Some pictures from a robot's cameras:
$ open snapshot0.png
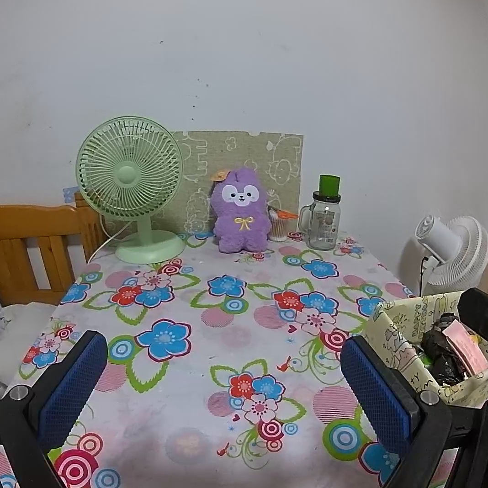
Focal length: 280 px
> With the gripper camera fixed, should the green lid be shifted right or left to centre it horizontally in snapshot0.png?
Left.
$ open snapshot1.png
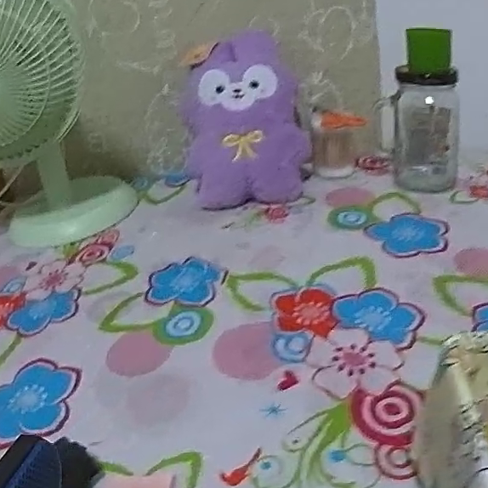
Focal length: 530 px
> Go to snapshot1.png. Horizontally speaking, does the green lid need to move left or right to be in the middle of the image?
Left.
